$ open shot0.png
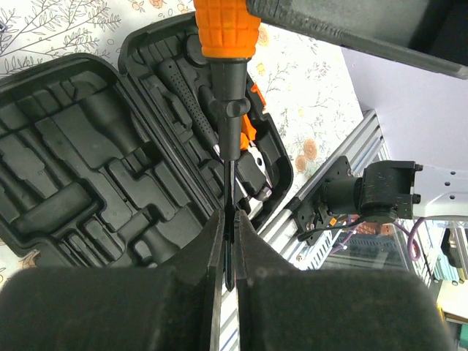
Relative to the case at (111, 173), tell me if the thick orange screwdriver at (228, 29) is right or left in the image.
Right
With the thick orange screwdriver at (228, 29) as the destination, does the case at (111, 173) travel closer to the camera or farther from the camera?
Closer
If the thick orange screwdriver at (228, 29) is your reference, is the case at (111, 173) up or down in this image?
Down
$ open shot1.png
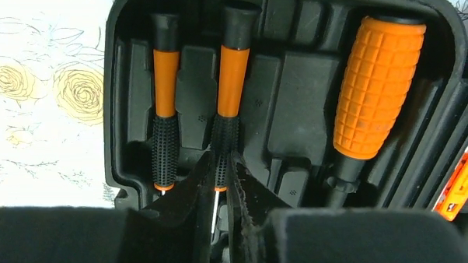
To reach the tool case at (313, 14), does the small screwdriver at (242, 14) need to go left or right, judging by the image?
Right
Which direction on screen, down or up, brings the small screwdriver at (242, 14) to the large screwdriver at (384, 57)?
Down
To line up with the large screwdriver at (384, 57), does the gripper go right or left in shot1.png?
Right
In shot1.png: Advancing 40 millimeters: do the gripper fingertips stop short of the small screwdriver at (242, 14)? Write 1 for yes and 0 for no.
0
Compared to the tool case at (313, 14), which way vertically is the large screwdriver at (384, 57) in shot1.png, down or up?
Down
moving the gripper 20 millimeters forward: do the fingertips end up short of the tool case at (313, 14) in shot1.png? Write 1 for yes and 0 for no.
1
